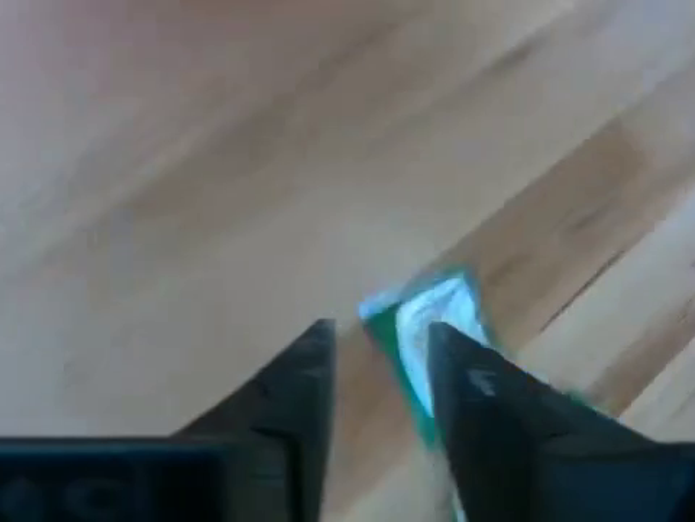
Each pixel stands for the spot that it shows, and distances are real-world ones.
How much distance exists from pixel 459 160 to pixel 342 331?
7.2 centimetres

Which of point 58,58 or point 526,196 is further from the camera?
point 526,196

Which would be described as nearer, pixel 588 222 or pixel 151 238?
pixel 151 238

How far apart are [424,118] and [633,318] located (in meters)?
0.11

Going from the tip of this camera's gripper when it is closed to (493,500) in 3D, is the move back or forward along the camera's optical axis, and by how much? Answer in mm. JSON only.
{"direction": "back", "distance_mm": 34}

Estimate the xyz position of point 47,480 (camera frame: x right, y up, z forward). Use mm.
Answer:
(-23, -17, 35)

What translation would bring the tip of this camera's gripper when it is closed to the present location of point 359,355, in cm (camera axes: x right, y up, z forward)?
(-0.6, -1.0, 3.8)

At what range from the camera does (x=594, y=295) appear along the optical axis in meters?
0.17

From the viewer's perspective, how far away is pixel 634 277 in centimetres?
17.9

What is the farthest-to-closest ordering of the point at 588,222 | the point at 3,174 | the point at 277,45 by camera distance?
the point at 588,222 → the point at 277,45 → the point at 3,174

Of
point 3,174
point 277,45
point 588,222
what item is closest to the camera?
point 3,174

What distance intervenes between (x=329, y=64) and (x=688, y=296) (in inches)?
6.50

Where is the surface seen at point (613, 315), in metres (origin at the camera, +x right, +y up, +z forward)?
(0.100, -0.020, 0.175)

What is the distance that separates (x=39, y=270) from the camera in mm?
127

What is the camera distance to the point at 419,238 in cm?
15.7

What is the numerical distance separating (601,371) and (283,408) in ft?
0.48

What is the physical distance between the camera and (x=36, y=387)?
124mm

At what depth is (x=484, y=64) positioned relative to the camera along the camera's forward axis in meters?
0.17

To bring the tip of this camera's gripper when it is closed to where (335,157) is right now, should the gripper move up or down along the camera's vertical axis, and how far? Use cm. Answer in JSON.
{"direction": "up", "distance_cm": 5.4}

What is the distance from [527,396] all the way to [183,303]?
3.93 inches

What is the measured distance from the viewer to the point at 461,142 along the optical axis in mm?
165

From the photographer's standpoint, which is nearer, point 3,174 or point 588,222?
point 3,174

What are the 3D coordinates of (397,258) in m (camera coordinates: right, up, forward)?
(0.016, 0.001, 0.154)

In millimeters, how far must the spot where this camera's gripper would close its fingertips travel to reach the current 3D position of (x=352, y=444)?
51

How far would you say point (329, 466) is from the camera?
14.2 centimetres

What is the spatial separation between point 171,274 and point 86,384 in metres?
0.04

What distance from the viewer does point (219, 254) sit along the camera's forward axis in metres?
0.14
